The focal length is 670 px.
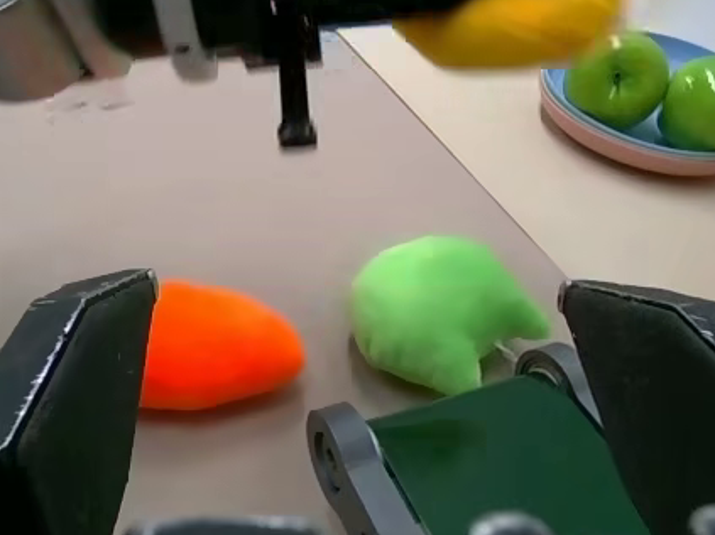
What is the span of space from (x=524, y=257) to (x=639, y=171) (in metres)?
0.164

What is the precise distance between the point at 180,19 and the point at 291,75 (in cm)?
4.3

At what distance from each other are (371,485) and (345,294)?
6.78 inches

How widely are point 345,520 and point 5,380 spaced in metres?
0.200

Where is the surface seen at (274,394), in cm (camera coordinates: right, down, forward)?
(-4.0, 6.1, 32.4)

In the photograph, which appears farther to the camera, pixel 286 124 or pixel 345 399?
pixel 345 399

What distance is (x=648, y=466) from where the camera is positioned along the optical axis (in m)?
0.084

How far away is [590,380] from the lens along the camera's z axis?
0.328ft

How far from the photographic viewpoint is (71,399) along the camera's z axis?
0.065 metres

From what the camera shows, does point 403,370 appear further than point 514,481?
Yes

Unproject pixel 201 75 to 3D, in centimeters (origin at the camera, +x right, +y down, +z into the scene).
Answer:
(-6.0, -7.4, 25.3)

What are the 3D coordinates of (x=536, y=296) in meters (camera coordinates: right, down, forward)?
(0.106, 0.017, 0.406)

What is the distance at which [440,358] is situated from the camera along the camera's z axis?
12.73 inches

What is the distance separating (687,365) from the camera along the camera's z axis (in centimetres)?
7.5

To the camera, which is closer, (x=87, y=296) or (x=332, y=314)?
(x=87, y=296)

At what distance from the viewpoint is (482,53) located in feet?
0.745

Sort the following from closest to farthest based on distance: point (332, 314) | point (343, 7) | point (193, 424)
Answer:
1. point (343, 7)
2. point (193, 424)
3. point (332, 314)

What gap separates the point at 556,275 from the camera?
0.424 m

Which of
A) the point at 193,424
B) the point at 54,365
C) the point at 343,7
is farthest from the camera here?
the point at 193,424

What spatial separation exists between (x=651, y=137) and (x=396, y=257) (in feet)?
0.987

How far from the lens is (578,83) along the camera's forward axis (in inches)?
21.29

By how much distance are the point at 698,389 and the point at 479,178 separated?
1.464 feet

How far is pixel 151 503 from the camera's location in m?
0.272
